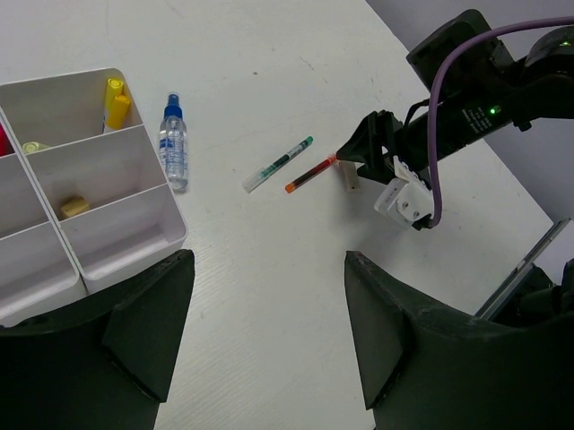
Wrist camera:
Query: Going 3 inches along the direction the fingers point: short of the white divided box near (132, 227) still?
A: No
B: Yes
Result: B: Yes
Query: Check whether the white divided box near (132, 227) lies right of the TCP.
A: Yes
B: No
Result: B: No
